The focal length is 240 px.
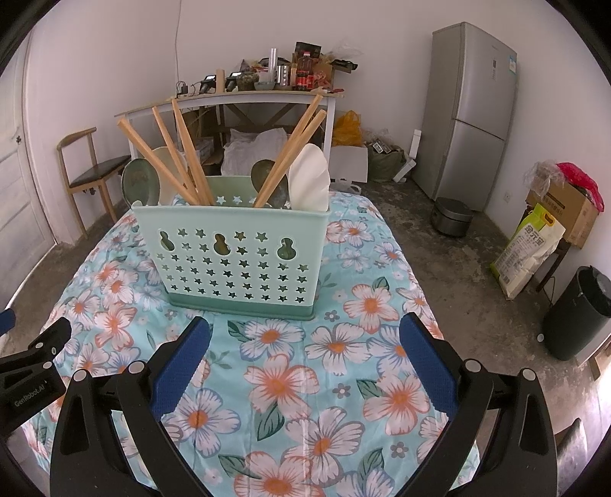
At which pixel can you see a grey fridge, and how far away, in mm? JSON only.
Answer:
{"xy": [470, 115], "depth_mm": 1211}

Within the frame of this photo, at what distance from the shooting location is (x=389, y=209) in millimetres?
1573

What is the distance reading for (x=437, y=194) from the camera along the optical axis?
5.453ft

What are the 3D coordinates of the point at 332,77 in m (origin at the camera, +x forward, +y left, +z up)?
(1.564, -0.248, 1.467)

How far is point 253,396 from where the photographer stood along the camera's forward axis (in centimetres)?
18.6

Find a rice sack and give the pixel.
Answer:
[527,249]

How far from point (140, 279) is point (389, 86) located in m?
2.312

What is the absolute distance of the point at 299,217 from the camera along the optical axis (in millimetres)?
181

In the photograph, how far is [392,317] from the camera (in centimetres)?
26.0

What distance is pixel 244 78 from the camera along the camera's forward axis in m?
1.015

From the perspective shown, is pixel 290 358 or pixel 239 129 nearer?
pixel 290 358

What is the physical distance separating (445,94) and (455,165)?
62.2 cm

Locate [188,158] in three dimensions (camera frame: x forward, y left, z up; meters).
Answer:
(0.203, 0.115, 0.095)

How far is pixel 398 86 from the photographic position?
5.364 feet

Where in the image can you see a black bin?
(581, 314)

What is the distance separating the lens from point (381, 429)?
0.533 ft

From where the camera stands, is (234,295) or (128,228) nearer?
(234,295)

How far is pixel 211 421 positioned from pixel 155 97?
8.243 feet

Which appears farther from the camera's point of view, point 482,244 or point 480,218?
point 480,218

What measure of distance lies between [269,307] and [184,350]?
18.5 centimetres

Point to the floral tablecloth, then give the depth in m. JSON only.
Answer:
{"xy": [283, 386], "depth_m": 0.197}

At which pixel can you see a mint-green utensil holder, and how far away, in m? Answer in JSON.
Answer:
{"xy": [241, 260], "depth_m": 0.213}
